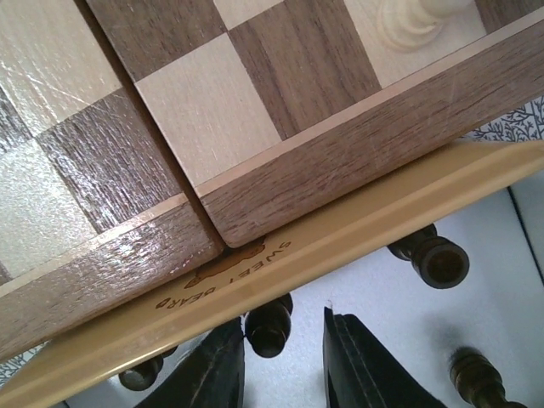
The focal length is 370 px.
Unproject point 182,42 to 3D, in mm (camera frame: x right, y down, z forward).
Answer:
(-23, -41, 93)

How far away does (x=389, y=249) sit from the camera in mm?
122

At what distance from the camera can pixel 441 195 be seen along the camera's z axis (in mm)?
75

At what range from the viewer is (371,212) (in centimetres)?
8.5

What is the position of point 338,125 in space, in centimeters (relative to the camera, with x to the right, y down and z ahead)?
(1.8, -2.1, 9.7)

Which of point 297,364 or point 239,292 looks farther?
point 297,364

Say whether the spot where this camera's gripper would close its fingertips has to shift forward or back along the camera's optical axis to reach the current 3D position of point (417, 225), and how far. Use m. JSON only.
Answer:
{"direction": "back", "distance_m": 0.024}

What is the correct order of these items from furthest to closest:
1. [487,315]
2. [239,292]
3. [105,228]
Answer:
[487,315], [105,228], [239,292]

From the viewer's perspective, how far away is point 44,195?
102 mm

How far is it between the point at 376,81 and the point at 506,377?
0.127 metres

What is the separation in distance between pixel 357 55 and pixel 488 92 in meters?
0.037

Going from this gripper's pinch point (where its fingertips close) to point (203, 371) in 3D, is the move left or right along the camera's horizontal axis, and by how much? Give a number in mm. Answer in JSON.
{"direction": "left", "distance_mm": 17}

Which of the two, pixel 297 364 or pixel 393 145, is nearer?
pixel 393 145

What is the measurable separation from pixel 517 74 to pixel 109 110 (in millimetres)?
108

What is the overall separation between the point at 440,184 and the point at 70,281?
0.104 metres

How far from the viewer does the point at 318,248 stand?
81 millimetres

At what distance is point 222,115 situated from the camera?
0.317 feet

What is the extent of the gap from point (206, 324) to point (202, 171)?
0.042m

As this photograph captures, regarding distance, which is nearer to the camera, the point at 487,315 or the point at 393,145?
the point at 393,145

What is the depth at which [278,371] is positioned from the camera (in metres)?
0.139

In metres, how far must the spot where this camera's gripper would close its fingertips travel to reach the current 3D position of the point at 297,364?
0.051

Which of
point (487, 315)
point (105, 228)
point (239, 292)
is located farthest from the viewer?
point (487, 315)

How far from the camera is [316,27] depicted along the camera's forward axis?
9.2 cm

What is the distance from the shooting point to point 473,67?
9.4 centimetres

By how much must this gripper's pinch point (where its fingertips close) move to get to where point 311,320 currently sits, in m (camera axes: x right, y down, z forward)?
(0.010, 0.008, 0.039)

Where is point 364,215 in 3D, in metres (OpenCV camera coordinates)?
(0.022, 0.003, 0.085)

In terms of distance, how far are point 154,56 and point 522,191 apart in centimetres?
12.2
